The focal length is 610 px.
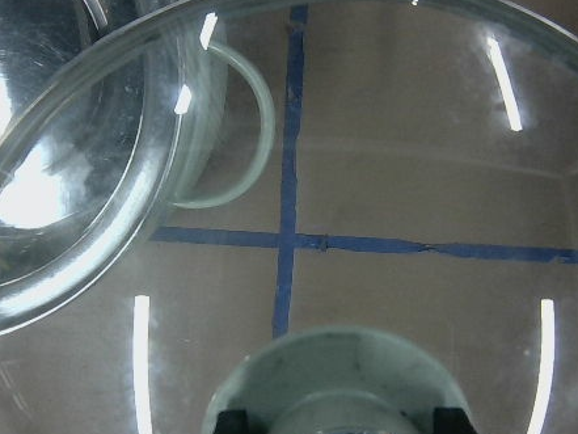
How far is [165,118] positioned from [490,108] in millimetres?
186

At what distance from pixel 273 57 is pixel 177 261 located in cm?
14.2

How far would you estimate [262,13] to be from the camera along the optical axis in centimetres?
18.1

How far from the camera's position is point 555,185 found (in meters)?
0.360

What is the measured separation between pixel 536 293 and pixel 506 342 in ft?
0.127

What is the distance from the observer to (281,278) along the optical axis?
401mm

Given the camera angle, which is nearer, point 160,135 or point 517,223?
point 160,135

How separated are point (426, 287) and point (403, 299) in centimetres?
1.7

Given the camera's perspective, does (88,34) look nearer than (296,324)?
Yes

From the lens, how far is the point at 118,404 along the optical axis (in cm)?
38.8

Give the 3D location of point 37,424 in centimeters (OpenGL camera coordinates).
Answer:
(-15.4, -12.7, -37.4)

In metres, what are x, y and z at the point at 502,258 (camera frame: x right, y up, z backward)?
(0.140, -0.027, -0.397)

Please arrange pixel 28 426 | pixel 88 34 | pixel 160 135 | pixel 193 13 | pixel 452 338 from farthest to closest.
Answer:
pixel 452 338, pixel 28 426, pixel 88 34, pixel 160 135, pixel 193 13

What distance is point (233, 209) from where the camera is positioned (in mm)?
388

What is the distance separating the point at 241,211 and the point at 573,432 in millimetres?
259

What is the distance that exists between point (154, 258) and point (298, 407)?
0.872 ft

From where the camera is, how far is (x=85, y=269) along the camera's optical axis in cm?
26.1

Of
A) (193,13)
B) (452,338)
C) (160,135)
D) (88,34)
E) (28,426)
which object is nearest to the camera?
(193,13)

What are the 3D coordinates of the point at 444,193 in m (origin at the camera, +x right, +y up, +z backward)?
(0.099, 0.015, -0.386)

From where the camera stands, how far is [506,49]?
7.22 inches

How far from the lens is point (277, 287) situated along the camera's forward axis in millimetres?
402

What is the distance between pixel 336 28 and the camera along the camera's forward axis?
0.352 meters
